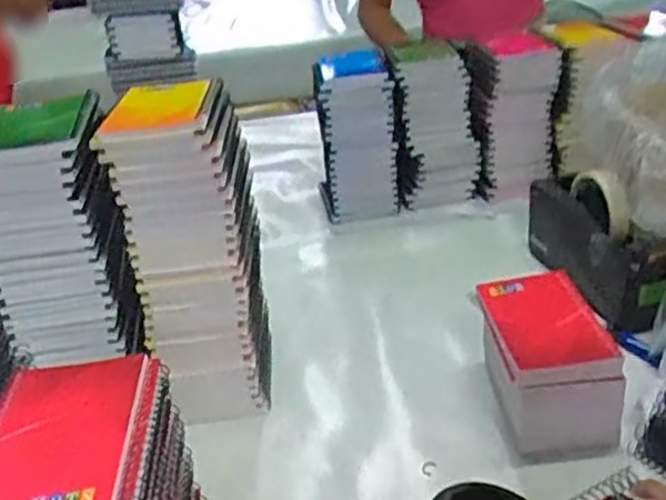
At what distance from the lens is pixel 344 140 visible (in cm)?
92.8

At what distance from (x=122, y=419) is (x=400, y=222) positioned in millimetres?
599

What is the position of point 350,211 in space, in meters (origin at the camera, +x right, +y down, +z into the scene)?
(0.023, -0.050, 0.969)

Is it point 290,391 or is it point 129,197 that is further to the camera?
point 290,391

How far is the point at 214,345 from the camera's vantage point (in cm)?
63.5

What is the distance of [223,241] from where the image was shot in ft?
1.949

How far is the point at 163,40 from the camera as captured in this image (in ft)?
3.205

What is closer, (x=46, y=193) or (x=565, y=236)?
(x=46, y=193)

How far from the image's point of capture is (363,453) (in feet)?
2.011

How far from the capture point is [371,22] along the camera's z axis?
1516 mm

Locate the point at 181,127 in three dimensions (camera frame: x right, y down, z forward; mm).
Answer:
(-113, -91, 552)

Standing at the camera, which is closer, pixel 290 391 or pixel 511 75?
pixel 290 391

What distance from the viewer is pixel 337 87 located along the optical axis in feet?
2.925

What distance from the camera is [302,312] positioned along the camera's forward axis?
78.8 centimetres

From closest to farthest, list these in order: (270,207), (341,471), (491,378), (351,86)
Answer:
(341,471) < (491,378) < (351,86) < (270,207)

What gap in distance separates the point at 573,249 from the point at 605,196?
84mm

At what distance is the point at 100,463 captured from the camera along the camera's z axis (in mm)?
376

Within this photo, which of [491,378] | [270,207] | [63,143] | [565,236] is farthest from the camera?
[270,207]

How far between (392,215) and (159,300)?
1.396 ft

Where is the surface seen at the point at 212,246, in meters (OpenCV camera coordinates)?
(-0.096, -0.003, 0.595)

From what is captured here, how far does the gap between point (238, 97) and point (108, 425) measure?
1.549 m

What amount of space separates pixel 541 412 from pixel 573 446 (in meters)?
0.042

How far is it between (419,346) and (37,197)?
1.294ft
